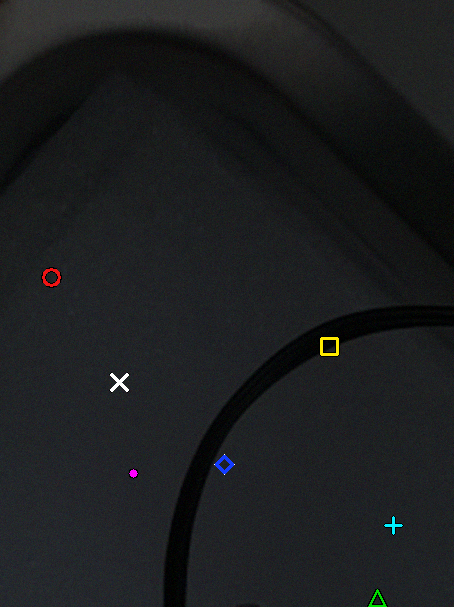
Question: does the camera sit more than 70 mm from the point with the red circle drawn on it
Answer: Yes

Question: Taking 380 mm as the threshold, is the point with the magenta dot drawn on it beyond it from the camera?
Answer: No

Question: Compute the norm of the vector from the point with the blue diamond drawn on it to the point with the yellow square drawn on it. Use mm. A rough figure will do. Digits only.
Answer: 28

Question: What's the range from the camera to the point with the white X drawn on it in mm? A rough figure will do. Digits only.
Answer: 153

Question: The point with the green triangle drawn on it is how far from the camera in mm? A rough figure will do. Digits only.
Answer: 161

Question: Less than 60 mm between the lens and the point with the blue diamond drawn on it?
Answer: No

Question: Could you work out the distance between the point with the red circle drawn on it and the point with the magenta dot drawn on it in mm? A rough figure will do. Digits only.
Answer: 37

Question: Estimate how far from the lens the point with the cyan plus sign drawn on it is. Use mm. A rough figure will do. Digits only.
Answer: 159

